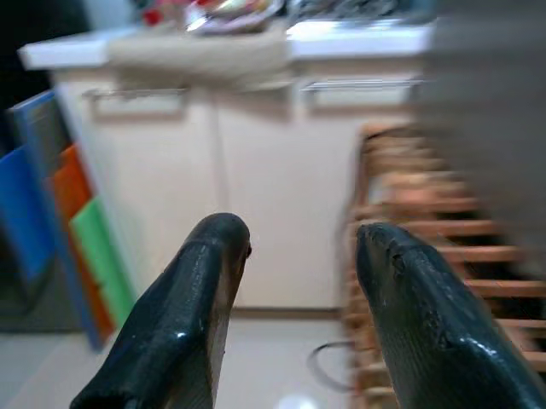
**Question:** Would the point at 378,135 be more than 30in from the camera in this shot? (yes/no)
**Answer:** No.

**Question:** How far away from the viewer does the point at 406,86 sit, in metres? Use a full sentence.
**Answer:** From the viewpoint of this photo, the point at 406,86 is 0.616m away.

